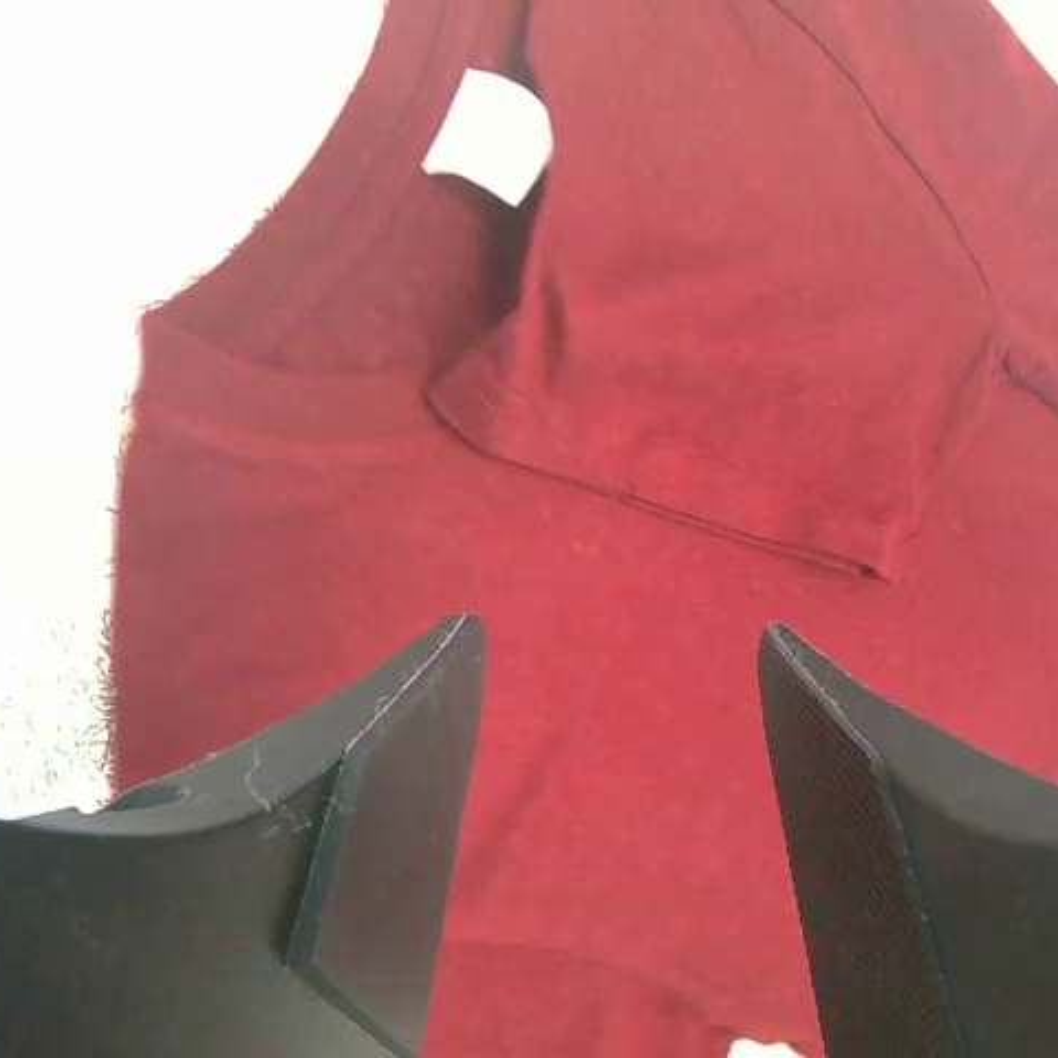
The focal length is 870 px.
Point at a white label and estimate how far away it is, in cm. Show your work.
Position in the image: (494, 137)
Opposite edges: (448, 117), (546, 162)
Size in pixels = √((546 - 448)² + (162 - 117)²) = 108 px
Real size ≈ 2.9 cm
Distance from the camera = focal length · real size / size in pixels = 870 · 2.9 / 108 = 23.4 cm
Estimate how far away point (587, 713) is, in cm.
27.4
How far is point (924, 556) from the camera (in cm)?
32.8
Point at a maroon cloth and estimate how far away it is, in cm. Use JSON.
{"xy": [838, 351], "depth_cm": 30.0}
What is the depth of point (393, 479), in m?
0.240
